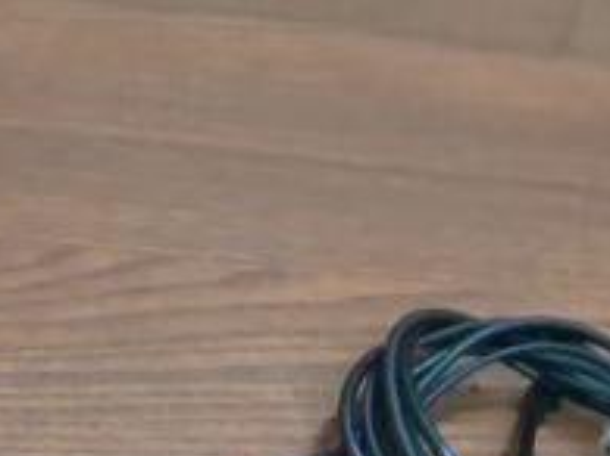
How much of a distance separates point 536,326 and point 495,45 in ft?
1.087

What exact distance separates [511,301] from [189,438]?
6.34 inches

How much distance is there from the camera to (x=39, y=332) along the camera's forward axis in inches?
13.97

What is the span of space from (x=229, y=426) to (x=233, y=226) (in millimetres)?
113

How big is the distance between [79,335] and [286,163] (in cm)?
16.0

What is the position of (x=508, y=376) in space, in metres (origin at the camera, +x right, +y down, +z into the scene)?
(0.071, 0.052, 0.395)

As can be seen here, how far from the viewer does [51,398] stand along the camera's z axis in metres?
0.331

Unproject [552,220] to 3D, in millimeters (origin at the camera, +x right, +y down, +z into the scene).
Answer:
(110, -5, 496)

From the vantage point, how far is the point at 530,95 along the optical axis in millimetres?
605

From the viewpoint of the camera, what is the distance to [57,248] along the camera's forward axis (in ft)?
1.295

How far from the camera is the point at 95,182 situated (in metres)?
0.437

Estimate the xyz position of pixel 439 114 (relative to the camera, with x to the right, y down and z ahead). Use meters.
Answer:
(0.069, -0.062, 0.562)

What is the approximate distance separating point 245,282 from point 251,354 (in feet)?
0.130

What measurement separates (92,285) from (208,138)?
0.129 metres

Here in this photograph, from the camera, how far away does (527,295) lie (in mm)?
442

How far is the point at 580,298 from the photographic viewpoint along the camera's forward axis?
448mm

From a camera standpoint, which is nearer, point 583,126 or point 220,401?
point 220,401

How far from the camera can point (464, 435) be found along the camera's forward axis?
366 mm

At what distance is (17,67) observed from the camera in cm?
50.8
